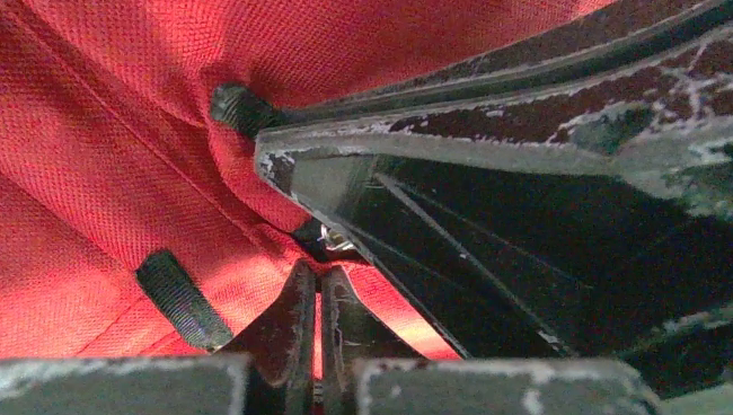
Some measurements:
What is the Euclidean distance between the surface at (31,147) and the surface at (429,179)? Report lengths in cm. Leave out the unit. 8.1
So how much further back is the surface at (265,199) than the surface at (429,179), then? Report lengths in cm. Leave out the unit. 3.6
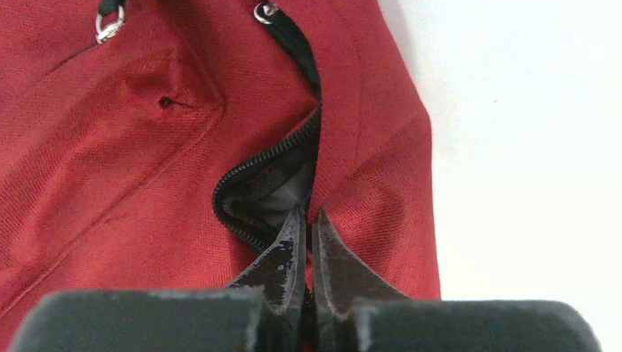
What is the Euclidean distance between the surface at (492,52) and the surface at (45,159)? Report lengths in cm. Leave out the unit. 20.0
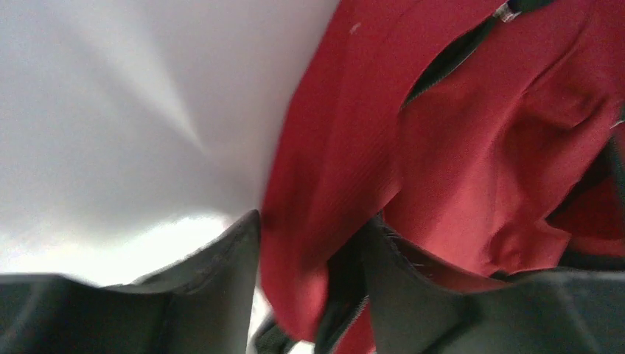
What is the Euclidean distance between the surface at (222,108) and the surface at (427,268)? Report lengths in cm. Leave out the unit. 8.9
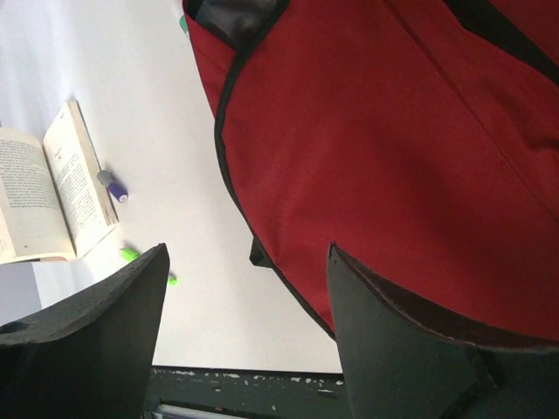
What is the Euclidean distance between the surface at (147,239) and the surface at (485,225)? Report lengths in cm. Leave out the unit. 38.9
